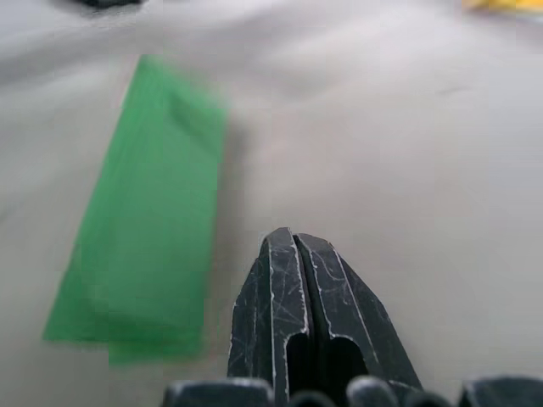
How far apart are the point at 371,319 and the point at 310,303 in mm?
12

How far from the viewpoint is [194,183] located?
0.411 feet

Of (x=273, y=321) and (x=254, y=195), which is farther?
(x=254, y=195)

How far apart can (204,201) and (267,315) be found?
71 millimetres

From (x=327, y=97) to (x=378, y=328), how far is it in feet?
0.440

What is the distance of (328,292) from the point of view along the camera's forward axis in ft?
0.217

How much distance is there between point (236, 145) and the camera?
156 millimetres

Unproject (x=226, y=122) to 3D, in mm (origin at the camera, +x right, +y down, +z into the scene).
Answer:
(-22, -38, 161)

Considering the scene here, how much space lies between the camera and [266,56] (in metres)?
0.203

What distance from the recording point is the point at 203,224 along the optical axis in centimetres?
11.7

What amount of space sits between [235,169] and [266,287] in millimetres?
88

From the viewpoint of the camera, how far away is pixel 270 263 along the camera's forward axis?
7.2 centimetres

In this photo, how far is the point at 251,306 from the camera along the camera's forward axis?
0.065m

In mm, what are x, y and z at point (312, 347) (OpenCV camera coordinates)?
(7, 27, 60)

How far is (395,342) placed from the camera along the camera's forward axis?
0.198 ft

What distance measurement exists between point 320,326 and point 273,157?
0.323ft

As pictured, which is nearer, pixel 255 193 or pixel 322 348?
pixel 322 348

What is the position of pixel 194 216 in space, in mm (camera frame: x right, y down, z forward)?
(-27, 6, 117)

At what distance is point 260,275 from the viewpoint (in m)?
0.071

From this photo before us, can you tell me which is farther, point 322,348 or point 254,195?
point 254,195
